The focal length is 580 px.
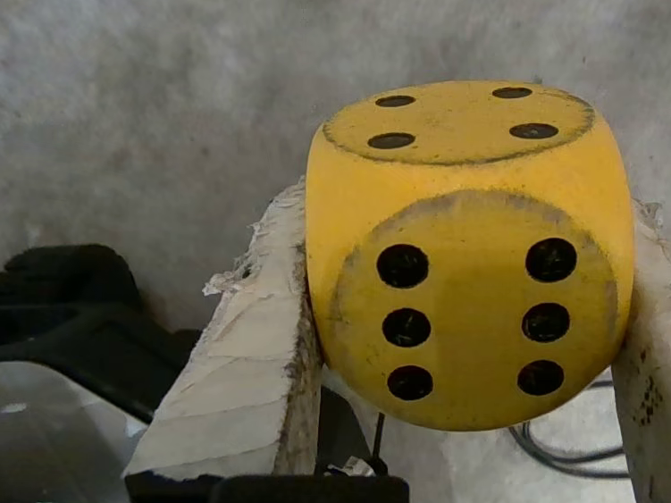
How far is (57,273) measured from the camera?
19.46 inches

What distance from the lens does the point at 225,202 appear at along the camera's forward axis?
554mm

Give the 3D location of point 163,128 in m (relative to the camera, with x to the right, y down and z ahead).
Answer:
(-0.153, -0.112, 0.541)

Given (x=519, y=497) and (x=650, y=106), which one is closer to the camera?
(x=650, y=106)

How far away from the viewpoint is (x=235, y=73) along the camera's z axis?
515mm

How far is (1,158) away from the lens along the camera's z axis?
1.894 feet

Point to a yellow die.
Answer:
[468,252]

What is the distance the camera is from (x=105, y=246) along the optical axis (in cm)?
55.8

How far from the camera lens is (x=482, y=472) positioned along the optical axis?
636 millimetres

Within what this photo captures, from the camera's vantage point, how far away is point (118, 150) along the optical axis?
0.556 m

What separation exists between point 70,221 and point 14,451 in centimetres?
28.4

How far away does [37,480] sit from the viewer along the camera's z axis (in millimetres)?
357

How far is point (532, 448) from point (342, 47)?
459 mm

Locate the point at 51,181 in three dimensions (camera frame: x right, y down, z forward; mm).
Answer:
(-264, -66, 577)

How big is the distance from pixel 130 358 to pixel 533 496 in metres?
0.489

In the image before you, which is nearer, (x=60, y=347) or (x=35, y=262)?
(x=60, y=347)

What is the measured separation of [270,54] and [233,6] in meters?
0.049

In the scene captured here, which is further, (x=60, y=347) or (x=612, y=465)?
(x=612, y=465)
